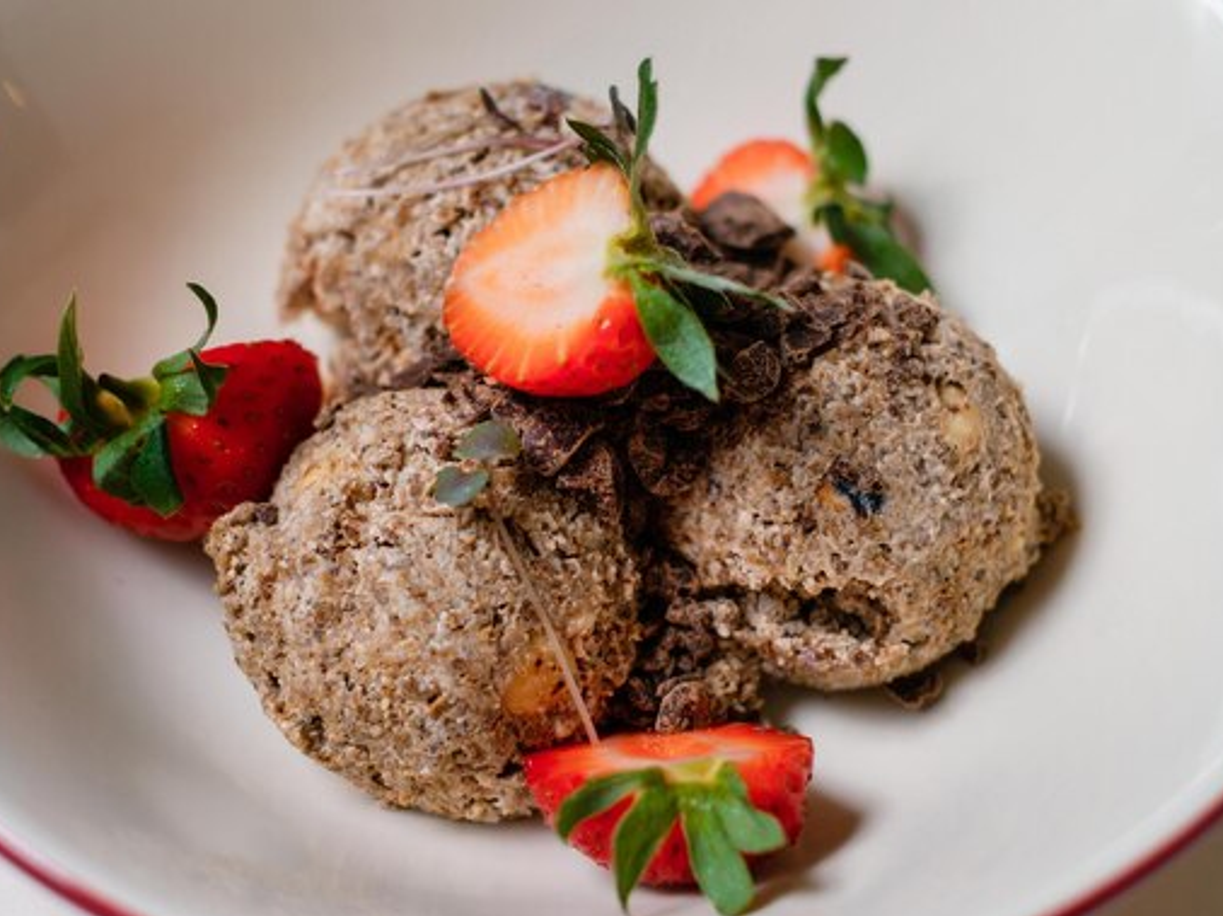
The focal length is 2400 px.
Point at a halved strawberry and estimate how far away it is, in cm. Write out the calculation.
Pixel: (677, 803)
Edge pixels: (537, 803), (803, 803)
Size in pixels = 803 - 537 = 266 px
Actual size: about 3.3 cm
Distance = focal length * actual size / size in pixels = 2400 * 3.3 / 266 = 29.8 cm
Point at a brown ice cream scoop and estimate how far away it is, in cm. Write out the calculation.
Pixel: (419, 612)
Edge pixels: (279, 491), (574, 738)
Size in pixels = sqrt((574 - 279)^2 + (738 - 491)^2) = 385 px
Actual size: about 5.0 cm
Distance = focal length * actual size / size in pixels = 2400 * 5.0 / 385 = 31.2 cm
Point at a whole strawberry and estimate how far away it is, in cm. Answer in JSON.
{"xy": [163, 426], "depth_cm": 32.8}
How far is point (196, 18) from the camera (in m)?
0.378
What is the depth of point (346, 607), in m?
0.311
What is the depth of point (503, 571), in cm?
31.0
